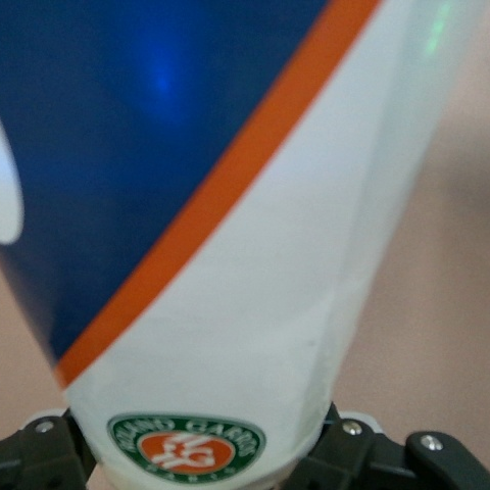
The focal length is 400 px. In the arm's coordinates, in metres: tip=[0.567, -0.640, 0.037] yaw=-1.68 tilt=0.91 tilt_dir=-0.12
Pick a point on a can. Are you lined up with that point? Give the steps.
Can: pixel (241, 256)
Where the gripper would land if lowered vertically: (211, 432)
Offset right in the picture ~ 0.011 m
Offset up in the picture ~ -0.035 m (as if seen from straight overhead; perspective puts the point's pixel above the landing spot)
Picture right, in the arm's axes = (cos(yaw), sin(yaw)) = (cos(-1.68), sin(-1.68)) = (-0.109, -0.994)
Picture up, in the arm's axes = (-sin(yaw), cos(yaw)) = (0.994, -0.109)
Move = offset right * picture right + offset up * picture up = 0.011 * (-0.109, -0.994) + (-0.035) * (0.994, -0.109) = (-0.036, -0.007) m
Target = tip + move = (0.567, -0.640) + (-0.036, -0.007) = (0.531, -0.647) m
Distance to move = sqrt((-0.036)**2 + (-0.007)**2) = 0.037 m
Lined up (within 0.02 m)? 0.037 >= 0.02, so no
